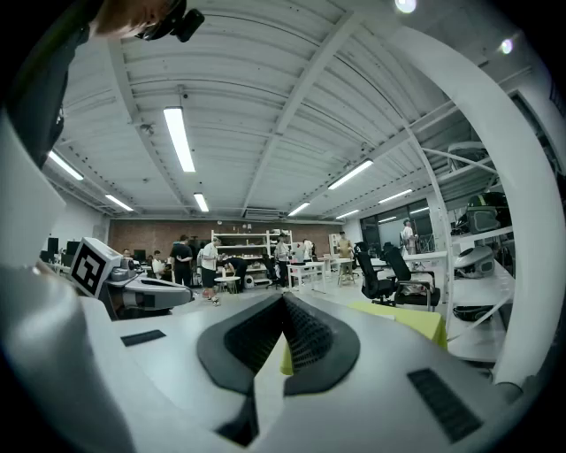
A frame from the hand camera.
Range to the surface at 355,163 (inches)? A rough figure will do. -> 103 in.
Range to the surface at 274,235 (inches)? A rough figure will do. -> 200 in.
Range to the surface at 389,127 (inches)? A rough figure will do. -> 62 in.
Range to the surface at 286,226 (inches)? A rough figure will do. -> 209 in.
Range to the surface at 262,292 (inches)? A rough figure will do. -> 144 in.
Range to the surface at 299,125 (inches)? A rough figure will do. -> 67 in.
